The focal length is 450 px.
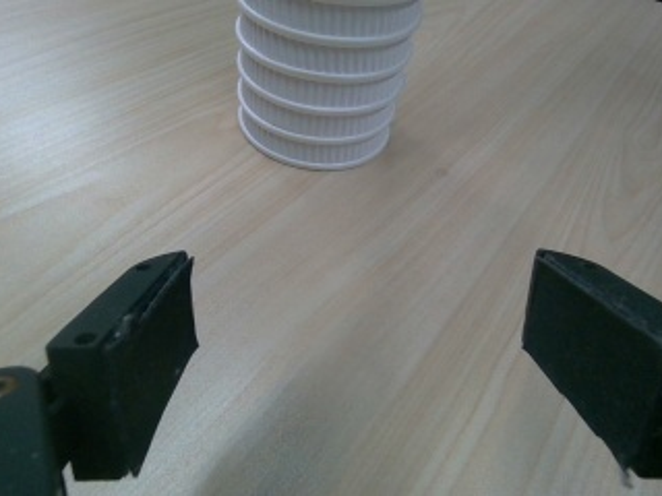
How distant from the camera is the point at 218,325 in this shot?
6.08 inches

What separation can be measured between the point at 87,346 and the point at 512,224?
0.617ft

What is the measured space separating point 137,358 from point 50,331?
0.096 meters

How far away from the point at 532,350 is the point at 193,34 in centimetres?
27.8

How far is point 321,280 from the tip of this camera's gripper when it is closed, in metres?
0.060

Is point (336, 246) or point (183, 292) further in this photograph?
point (336, 246)

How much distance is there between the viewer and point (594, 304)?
76mm

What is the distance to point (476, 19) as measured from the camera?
0.355 metres

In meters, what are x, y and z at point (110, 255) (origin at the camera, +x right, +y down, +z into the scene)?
(-0.083, 0.003, 0.166)

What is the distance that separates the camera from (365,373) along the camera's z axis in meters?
0.150

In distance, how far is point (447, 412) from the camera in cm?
14.6

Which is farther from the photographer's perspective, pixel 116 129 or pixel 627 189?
pixel 627 189

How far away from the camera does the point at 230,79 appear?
0.832 feet

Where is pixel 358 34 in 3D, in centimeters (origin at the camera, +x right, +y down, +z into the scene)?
(1.0, -7.9, 16.6)

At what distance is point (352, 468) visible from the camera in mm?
131

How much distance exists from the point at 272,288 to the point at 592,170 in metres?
0.188

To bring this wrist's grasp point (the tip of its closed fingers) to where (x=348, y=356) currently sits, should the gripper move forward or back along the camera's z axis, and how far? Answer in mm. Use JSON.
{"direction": "forward", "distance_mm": 40}

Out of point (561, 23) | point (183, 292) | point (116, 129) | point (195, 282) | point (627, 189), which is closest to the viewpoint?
point (183, 292)

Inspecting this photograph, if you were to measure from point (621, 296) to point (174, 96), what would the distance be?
8.91 inches

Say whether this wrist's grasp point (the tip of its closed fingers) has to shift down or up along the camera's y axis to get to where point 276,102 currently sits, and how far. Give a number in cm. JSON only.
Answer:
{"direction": "up", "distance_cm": 6.9}

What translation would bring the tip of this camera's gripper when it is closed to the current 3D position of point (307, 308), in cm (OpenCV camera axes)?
(-1.5, 1.5, 5.0)

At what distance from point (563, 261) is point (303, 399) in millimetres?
89

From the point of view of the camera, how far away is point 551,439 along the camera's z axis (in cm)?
14.4

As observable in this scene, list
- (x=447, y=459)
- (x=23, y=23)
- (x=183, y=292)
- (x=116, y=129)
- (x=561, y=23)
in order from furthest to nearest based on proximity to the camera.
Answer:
(x=561, y=23)
(x=23, y=23)
(x=116, y=129)
(x=447, y=459)
(x=183, y=292)

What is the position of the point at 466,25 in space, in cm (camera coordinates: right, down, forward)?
(10.3, -17.0, 34.4)

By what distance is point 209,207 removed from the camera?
189mm

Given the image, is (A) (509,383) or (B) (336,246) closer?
(A) (509,383)
